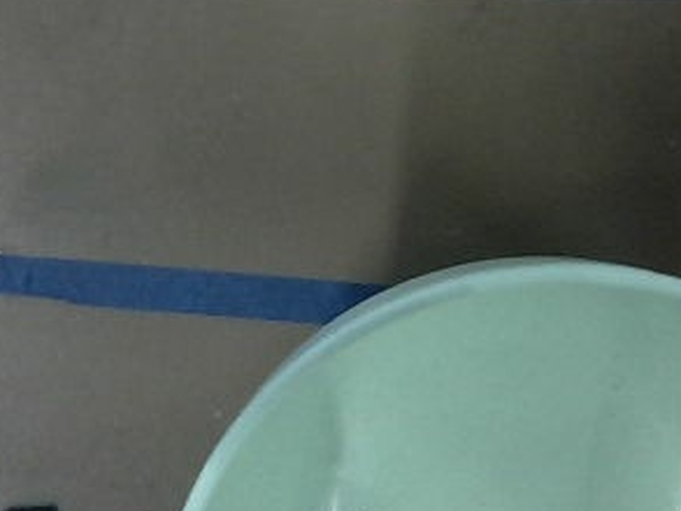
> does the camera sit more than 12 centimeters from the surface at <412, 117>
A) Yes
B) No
A
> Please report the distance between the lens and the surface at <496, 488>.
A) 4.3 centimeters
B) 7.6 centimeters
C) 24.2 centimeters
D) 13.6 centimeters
C
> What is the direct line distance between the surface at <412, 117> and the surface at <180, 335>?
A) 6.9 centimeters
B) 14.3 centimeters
A
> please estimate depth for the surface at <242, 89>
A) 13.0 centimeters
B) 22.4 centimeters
B
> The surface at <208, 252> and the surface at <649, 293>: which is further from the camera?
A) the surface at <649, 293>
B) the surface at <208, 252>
B
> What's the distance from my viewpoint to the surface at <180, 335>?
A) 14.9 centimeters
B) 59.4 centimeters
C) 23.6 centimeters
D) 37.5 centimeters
C
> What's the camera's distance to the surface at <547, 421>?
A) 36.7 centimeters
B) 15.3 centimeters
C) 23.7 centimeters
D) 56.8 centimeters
C
